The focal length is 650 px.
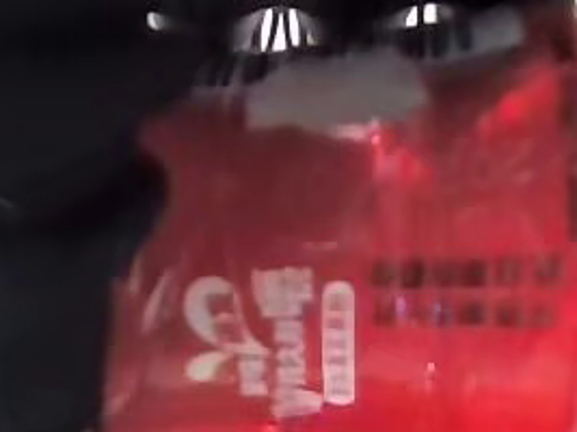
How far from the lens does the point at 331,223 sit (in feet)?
0.27

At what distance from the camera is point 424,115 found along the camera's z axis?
8.5 centimetres

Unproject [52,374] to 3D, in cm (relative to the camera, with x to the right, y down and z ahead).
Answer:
(-2.3, 1.6, 6.2)

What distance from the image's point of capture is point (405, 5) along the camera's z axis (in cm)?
9.4

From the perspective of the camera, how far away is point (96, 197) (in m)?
0.06

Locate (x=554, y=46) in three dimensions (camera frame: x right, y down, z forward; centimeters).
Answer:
(3.0, -1.9, 8.5)

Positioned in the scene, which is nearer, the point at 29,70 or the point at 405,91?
the point at 29,70

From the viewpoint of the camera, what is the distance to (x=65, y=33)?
0.05m

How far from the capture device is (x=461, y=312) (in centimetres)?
8.3

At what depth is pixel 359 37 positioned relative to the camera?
0.312 feet

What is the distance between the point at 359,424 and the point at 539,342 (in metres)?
0.02

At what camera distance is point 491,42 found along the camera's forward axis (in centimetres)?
8.8

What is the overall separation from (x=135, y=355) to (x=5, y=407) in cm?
2.2

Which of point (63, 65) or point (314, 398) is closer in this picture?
point (63, 65)

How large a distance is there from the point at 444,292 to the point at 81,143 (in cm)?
4.8

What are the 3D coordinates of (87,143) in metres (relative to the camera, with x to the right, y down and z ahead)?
(-0.017, -0.006, 0.056)

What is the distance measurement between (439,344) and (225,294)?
0.03 metres

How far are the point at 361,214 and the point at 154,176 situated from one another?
0.03m

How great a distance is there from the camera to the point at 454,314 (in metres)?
0.08

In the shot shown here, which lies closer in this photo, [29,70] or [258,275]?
[29,70]
